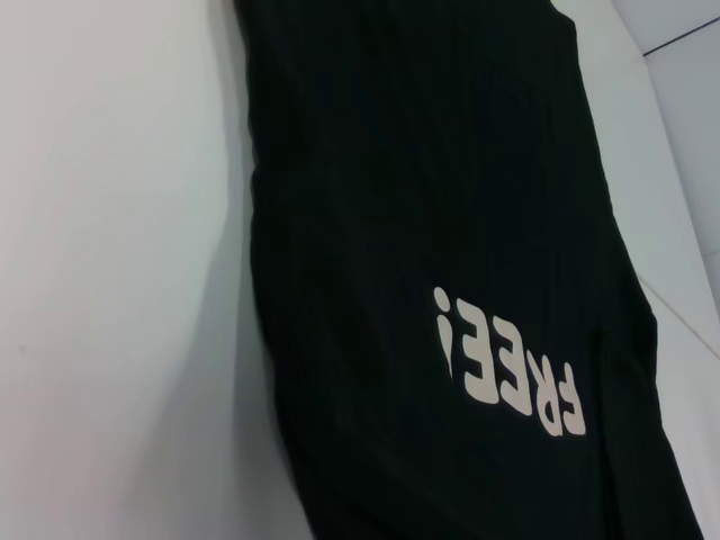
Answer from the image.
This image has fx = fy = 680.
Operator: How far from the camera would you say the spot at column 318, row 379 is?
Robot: The camera is 23.6 centimeters from the spot at column 318, row 379.
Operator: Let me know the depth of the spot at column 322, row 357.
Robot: 24.1 centimeters or so.
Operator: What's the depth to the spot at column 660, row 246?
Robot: Close to 80.7 centimeters.
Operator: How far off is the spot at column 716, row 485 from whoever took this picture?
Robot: I'd estimate 66.8 centimeters.
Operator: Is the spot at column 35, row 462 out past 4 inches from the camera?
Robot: yes
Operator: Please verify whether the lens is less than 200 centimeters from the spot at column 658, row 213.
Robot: yes
